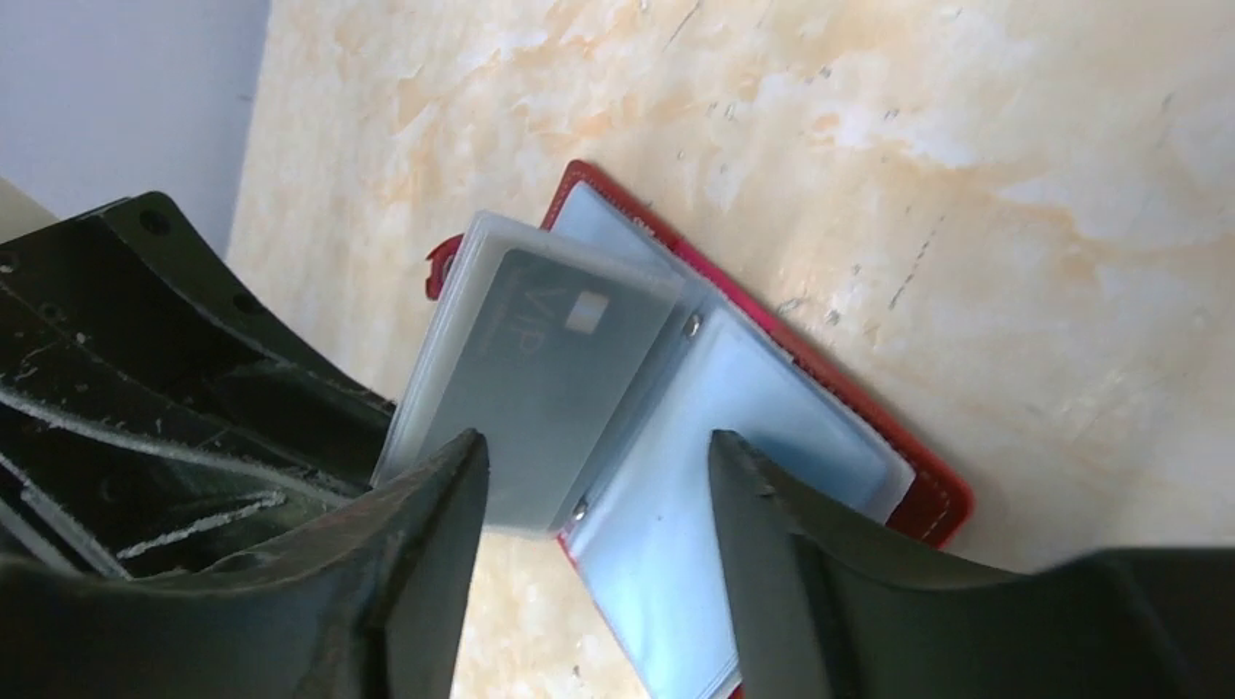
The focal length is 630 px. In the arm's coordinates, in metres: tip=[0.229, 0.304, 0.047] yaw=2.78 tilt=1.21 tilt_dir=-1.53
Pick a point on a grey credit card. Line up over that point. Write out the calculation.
Grey credit card: pixel (539, 364)
Going straight down, the gripper lands at: (677, 443)
Offset right in the image ≈ -0.017 m
Offset up in the image ≈ 0.019 m
Image right, in the arm's axes = (cos(yaw), sin(yaw)) = (cos(2.78), sin(2.78)) = (-0.935, 0.354)
Image up, in the arm's axes = (-sin(yaw), cos(yaw)) = (-0.354, -0.935)
Move = offset right · image right + offset up · image up = -0.017 · (-0.935, 0.354) + 0.019 · (-0.354, -0.935) = (0.009, -0.024) m
New position = tip + move = (0.229, 0.304) + (0.009, -0.024) = (0.238, 0.280) m
Length of the move = √(0.009² + (-0.024)²) = 0.026 m
Already lined up (within 0.02 m)? 0.026 ≥ 0.02, so no
